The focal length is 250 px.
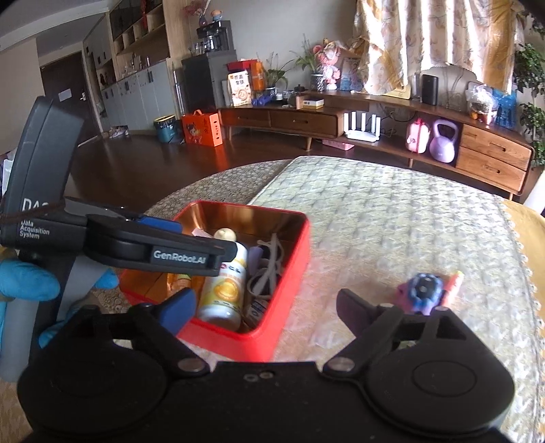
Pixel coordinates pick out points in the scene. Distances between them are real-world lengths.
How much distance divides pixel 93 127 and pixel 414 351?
5701 mm

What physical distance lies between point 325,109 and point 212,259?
180.8 centimetres

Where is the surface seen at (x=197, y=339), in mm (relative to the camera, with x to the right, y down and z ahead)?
(-71, 109, 235)

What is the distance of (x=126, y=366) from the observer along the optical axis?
0.164ft

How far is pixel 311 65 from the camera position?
1.59m

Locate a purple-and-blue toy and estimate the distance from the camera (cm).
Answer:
(422,293), 22.2 cm

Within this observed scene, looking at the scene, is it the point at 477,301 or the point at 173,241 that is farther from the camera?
the point at 477,301

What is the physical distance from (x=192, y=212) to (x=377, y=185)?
36.1 cm

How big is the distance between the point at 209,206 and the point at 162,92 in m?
2.89

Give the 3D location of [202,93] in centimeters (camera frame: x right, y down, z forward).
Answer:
(-63.4, -135.1, 215.1)

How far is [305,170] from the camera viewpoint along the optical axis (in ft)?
1.76

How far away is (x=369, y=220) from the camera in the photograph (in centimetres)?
39.6

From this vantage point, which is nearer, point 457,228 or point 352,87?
point 457,228

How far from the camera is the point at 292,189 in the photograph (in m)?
0.49

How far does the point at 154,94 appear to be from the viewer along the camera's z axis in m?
2.59

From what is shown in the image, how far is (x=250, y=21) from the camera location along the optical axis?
1738mm

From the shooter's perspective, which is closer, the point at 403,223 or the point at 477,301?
the point at 477,301

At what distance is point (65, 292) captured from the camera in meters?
0.12
